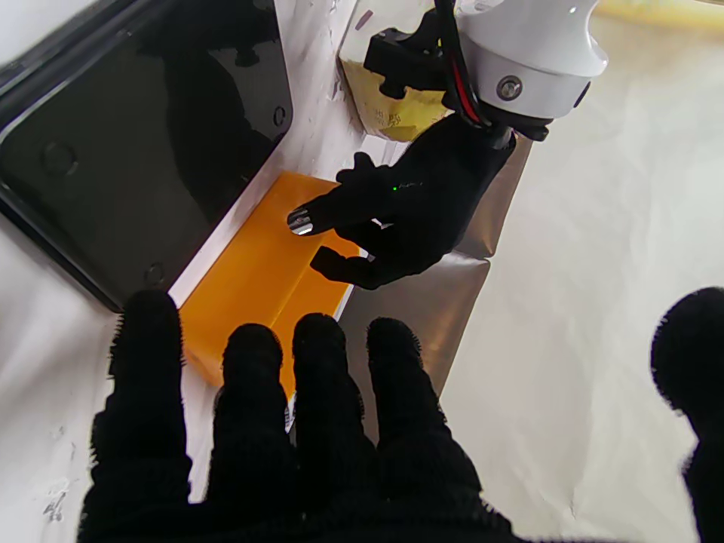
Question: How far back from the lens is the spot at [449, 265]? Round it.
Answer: 69 centimetres

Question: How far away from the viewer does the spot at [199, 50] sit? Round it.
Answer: 17 centimetres

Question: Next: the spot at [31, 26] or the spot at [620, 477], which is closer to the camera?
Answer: the spot at [31, 26]

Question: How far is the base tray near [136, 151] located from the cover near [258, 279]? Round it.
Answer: 12 centimetres

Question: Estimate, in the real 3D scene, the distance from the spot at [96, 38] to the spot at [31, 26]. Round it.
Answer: 2 centimetres

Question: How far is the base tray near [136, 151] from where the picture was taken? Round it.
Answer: 15 centimetres

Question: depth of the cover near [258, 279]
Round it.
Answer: 26 centimetres

